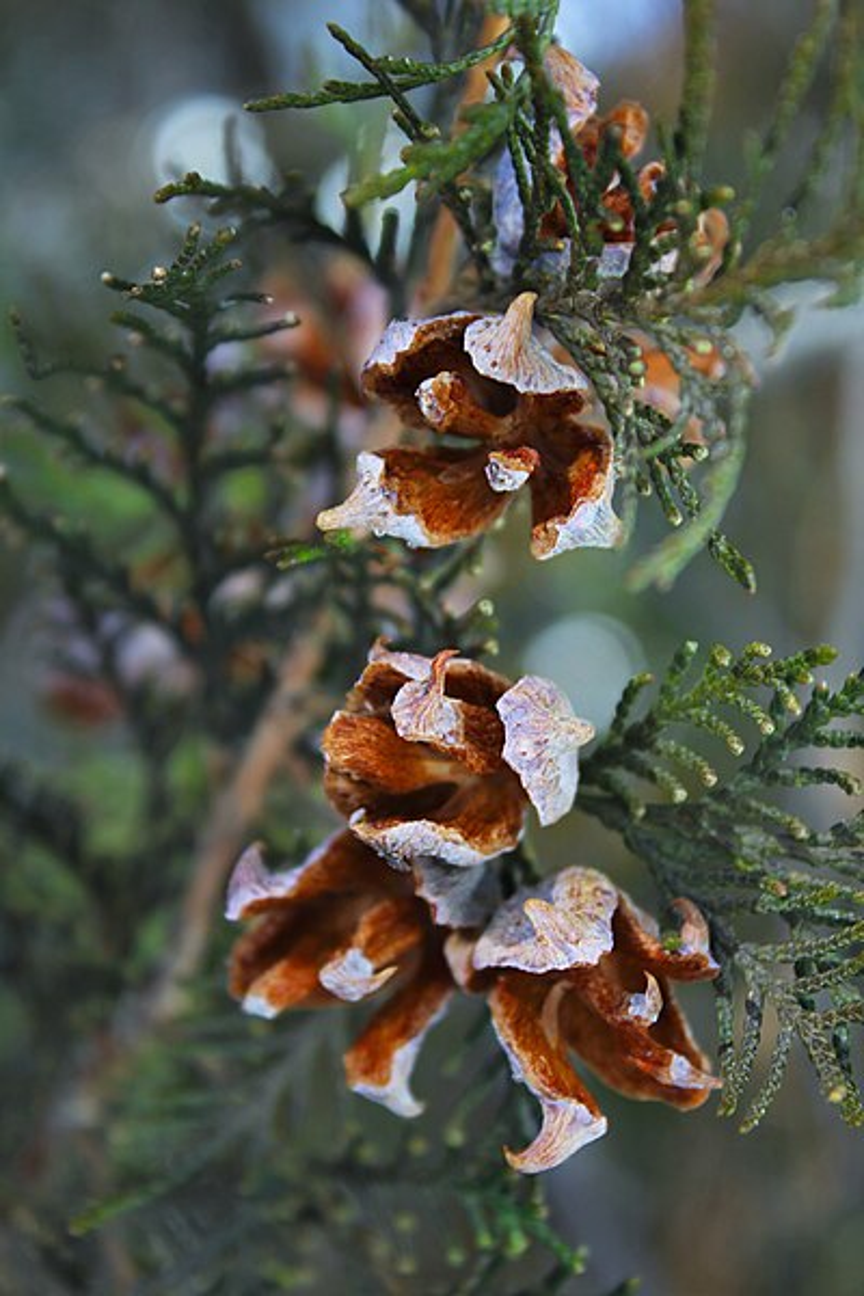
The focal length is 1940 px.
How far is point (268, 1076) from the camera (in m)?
0.21
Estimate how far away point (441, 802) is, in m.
0.16
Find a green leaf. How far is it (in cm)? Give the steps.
Location: (376, 89)
Edges: (247, 111), (510, 42)
Span in the image = √((510 − 247)² + (111 − 42)²) = 272 px
Physical span ≈ 2.1 cm
Depth = focal length × physical span / span in the image = 1940 × 2.1 / 272 = 15.0 cm
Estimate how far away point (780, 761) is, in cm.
16.1
